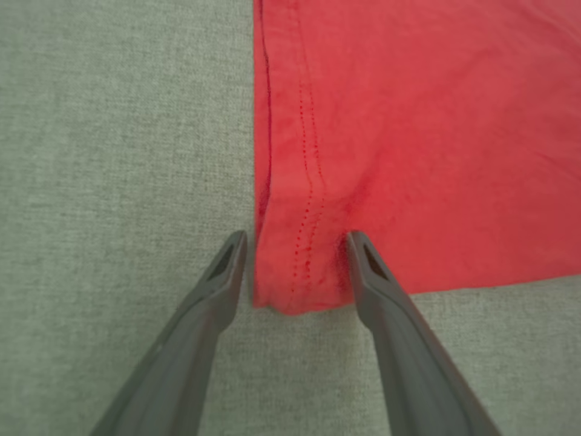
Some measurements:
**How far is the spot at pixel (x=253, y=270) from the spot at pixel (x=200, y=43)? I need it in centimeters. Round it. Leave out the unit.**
9

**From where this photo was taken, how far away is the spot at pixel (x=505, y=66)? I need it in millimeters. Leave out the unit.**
153

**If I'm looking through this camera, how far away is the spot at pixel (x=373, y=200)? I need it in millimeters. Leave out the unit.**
113

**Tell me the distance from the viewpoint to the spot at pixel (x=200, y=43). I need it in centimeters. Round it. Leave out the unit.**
11

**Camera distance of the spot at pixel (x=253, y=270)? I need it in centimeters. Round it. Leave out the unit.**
10

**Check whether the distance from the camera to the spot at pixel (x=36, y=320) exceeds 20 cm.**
no

